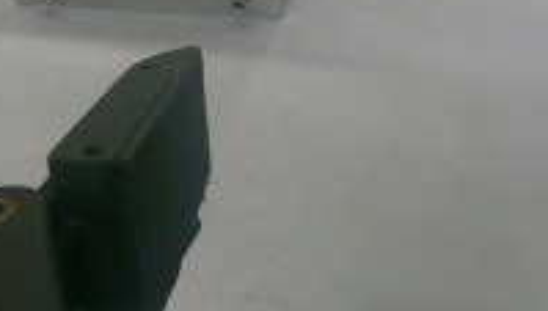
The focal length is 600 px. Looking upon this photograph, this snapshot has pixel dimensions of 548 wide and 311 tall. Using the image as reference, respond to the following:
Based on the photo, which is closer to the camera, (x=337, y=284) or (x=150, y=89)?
(x=150, y=89)

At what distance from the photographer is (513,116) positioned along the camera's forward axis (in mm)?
169

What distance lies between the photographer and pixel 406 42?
0.191 m

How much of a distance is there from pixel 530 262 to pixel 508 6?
92 millimetres

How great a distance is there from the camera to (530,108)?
170 mm

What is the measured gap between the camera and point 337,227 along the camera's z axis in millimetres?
159

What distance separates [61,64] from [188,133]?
0.128 meters

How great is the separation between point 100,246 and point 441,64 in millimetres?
136

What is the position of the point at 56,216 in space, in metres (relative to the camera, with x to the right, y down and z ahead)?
(-0.025, 0.007, 0.075)

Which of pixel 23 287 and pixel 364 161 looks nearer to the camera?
pixel 23 287

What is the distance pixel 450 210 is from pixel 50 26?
5.97 inches

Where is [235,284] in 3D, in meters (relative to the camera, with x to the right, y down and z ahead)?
(-0.009, 0.032, 0.155)

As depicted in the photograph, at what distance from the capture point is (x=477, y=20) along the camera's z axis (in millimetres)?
192

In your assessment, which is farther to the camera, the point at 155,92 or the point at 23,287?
the point at 155,92

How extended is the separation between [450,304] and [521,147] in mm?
50

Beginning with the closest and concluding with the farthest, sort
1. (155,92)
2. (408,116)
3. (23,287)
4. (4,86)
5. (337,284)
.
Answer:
(23,287) < (155,92) < (337,284) < (408,116) < (4,86)

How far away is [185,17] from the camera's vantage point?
0.693 ft

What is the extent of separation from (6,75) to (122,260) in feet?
0.503

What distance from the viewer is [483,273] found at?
0.147 metres

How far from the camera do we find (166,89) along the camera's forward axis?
8.8 centimetres

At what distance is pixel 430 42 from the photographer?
18.9 cm

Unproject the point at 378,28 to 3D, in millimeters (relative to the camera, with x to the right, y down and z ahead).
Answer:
(35, -43, 196)

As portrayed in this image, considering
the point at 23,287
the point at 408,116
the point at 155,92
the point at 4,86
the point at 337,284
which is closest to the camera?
the point at 23,287
